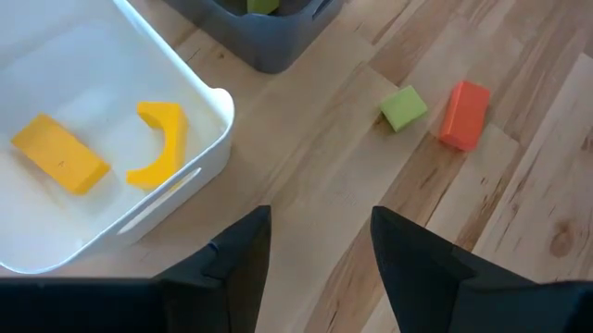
Prompt: If a robot used the red block at (461, 126)'s position as its estimate of where the yellow block at (50, 146) is, which way would that estimate be off in the image, right or left?
Response: Right

Prompt: From the camera's view, a person staring at the red block at (461, 126) hears 'look at the yellow block at (50, 146)'. Which way do they turn, left or right?
Response: Left

